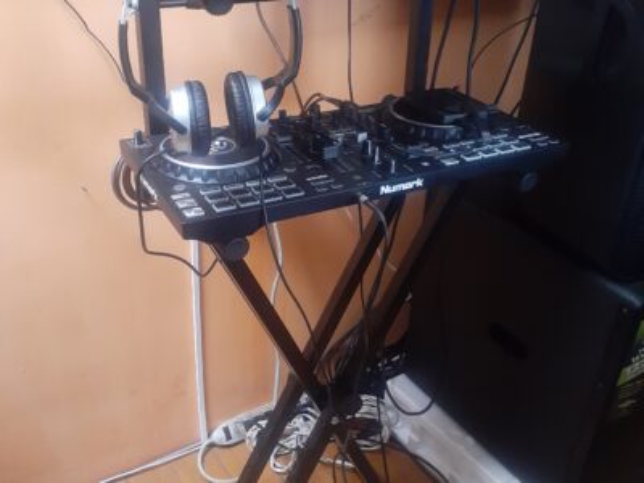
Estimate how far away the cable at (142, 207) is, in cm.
61.0
